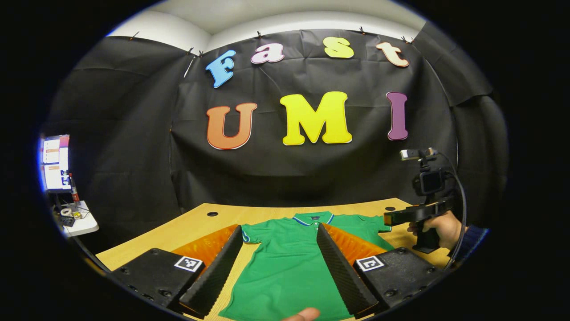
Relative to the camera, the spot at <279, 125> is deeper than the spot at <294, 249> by thirty-six centimetres.
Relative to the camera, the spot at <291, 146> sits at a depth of sixty-eight centimetres.
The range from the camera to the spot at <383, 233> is thirty-one centimetres.
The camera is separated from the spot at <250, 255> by twenty-nine centimetres.
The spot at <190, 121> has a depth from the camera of seventy-one centimetres.
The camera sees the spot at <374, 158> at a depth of sixty-one centimetres.
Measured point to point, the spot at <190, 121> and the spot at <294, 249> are ninety centimetres apart.
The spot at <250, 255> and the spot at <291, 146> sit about fifty-four centimetres from each other.
